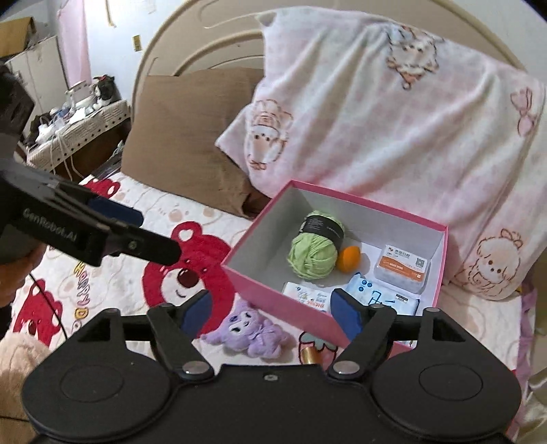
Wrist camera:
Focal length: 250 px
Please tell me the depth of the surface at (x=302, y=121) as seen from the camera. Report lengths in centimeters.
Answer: It's about 39.3 centimeters away.
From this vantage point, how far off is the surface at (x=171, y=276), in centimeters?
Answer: Roughly 47.7 centimeters.
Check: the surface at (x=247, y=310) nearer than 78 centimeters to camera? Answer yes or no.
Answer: Yes
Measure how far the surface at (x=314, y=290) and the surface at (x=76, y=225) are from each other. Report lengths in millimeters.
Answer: Best guess: 353 millimeters.
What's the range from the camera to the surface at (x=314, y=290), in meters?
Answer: Looks like 0.393 meters.
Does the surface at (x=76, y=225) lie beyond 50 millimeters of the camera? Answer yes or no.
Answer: Yes
